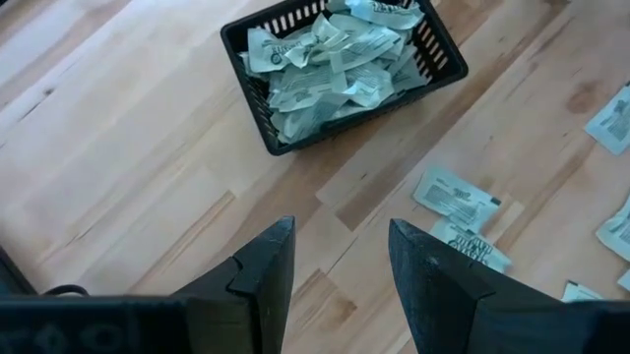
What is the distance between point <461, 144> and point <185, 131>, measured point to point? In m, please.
Close to 0.24 metres.

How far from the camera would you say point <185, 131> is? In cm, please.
It's 29 centimetres away.

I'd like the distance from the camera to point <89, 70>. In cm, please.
Approximately 30 centimetres.

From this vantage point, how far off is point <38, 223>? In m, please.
Around 0.28 metres.

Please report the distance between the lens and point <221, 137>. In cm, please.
Close to 28 centimetres.

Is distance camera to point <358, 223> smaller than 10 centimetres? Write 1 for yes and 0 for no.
0

